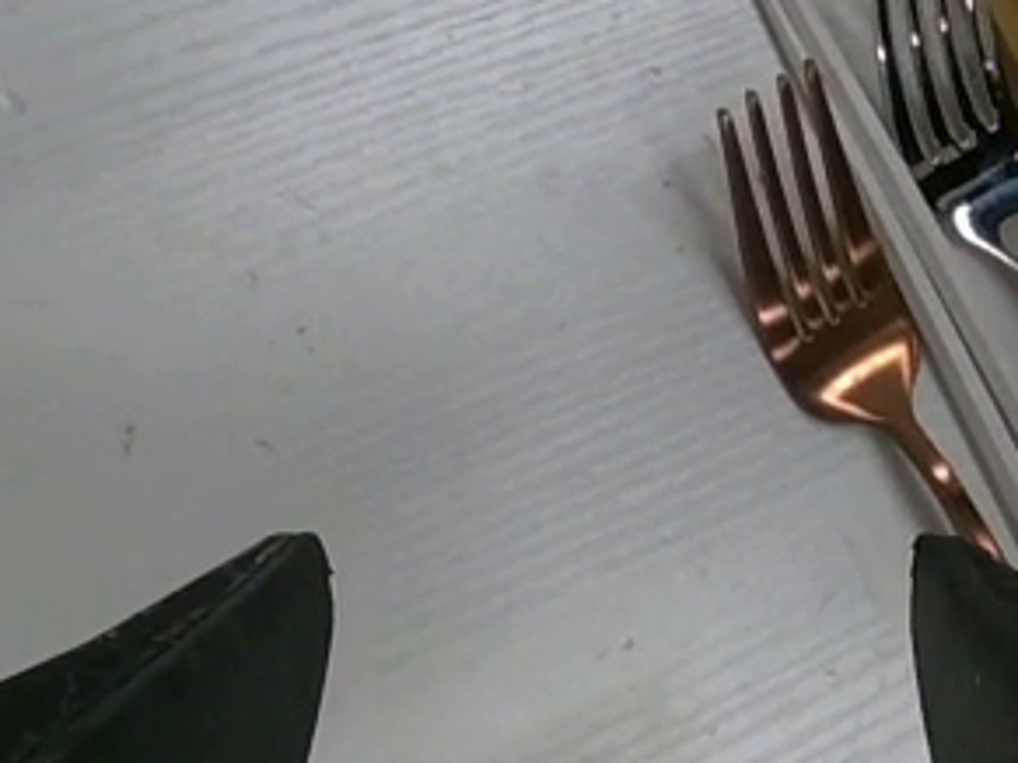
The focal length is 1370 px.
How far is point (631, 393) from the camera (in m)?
0.225
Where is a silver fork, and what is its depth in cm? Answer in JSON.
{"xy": [960, 134], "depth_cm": 24.6}
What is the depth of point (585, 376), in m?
0.223
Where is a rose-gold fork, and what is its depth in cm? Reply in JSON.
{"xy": [837, 327], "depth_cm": 23.6}
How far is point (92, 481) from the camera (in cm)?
19.7
